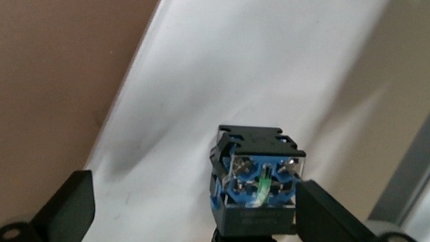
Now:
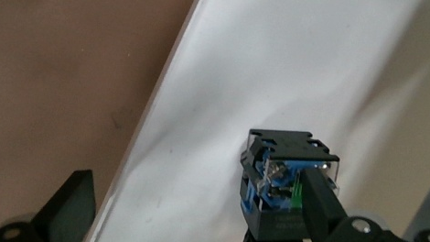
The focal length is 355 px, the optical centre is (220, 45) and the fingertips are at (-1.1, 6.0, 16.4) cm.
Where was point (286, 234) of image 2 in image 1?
[253, 229]
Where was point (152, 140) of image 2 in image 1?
[119, 137]
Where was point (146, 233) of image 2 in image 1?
[115, 230]
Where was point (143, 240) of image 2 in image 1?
[111, 237]
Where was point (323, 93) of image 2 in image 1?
[292, 89]
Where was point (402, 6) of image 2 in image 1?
[371, 3]
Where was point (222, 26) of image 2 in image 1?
[189, 21]
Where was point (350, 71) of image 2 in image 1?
[319, 68]
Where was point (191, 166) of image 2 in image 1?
[160, 162]
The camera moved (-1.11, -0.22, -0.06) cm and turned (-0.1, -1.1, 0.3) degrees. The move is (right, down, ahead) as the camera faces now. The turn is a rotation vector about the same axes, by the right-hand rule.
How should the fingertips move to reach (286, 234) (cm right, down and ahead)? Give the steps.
In image 1: (253, 229)
Lens distortion: small
Corrected for the turn = (253, 229) rotated by (0.1, 1.1, -0.3) degrees = (261, 228)
Parallax in x = 261 − 286 = -25 px
Pixels from centre = 261 − 220 = 41 px
Depth = (focal length × move right − pixels from centre × move ahead) ÷ parallax = (355 × (-1.11) − 41 × (-0.06)) ÷ (-25) = (-394.05 − (-2.46)) ÷ (-25) = -391.59 ÷ (-25) = 15.7 cm
Right of the camera = (x − centre x) × depth ÷ focal length = (286 − 220) × 15.7 ÷ 355 = 2.9 cm
Down from the camera = (y − centre y) × depth ÷ focal length = (234 − 45) × 15.7 ÷ 355 = 8.4 cm
From the fingertips = (right, down, depth) − fingertips = (2.9, 8.4, 15.7) − (-1.1, 6.0, 16.4) = (4.0, 2.4, -0.7) cm
Between the fingers? no
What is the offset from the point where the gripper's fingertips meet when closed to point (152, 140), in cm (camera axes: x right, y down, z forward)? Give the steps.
In image 1: (119, 137)
Lens distortion: small
Corrected for the turn = (119, 137) rotated by (0.1, 1.1, -0.3) degrees = (127, 136)
Parallax in x = 127 − 152 = -25 px
Pixels from centre = 127 − 220 = -93 px
Depth = (focal length × move right − pixels from centre × move ahead) ÷ parallax = (355 × (-1.11) − (-93) × (-0.06)) ÷ (-25) = (-394.05 − 5.58) ÷ (-25) = -399.63 ÷ (-25) = 16.0 cm
Right of the camera = (x − centre x) × depth ÷ focal length = (152 − 220) × 16.0 ÷ 355 = -3.1 cm
Down from the camera = (y − centre y) × depth ÷ focal length = (140 − 45) × 16.0 ÷ 355 = 4.3 cm
From the fingertips = (right, down, depth) − fingertips = (-3.1, 4.3, 16.0) − (-1.1, 6.0, 16.4) = (-2.0, -1.7, -0.4) cm
Between the fingers? maybe
